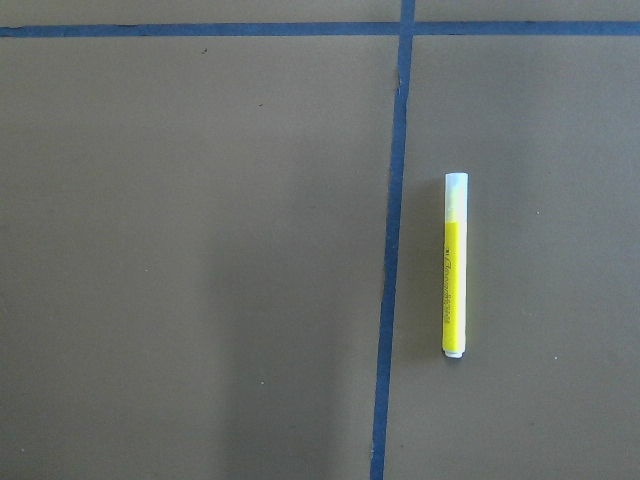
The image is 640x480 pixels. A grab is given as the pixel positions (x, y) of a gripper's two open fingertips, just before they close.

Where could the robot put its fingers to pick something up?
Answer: [[428, 264], [480, 265]]

